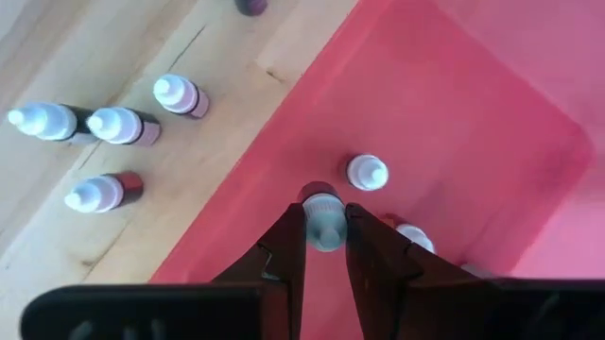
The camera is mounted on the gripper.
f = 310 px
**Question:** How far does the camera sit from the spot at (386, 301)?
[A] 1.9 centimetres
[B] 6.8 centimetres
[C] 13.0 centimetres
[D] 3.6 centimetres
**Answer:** B

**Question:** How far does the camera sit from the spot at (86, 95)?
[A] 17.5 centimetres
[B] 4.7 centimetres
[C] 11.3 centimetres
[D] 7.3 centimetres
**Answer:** A

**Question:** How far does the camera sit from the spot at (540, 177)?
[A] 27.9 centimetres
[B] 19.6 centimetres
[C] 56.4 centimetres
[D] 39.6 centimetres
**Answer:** B

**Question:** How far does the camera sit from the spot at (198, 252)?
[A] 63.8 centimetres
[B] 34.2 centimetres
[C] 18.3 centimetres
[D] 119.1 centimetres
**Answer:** C

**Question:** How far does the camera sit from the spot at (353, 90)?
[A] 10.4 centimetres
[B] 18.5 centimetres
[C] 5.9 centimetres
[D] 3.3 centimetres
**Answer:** B

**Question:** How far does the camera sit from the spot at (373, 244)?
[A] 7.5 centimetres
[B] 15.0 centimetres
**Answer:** A

